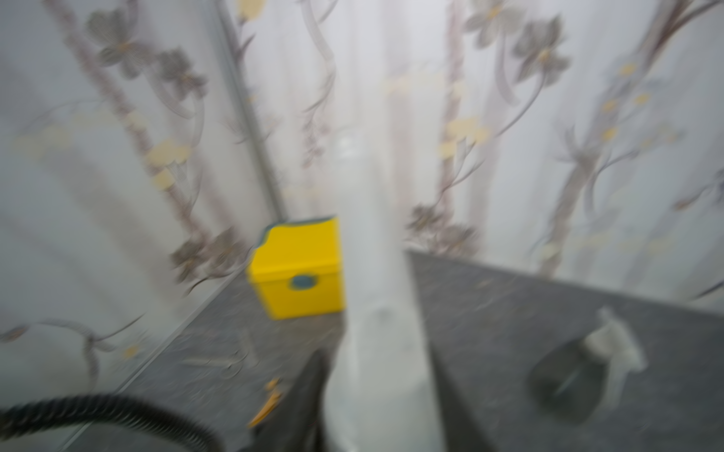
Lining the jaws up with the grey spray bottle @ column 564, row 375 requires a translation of 28.5 centimetres to the right and 26.8 centimetres down.
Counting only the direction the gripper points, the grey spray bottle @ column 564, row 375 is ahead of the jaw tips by 17.8 centimetres.
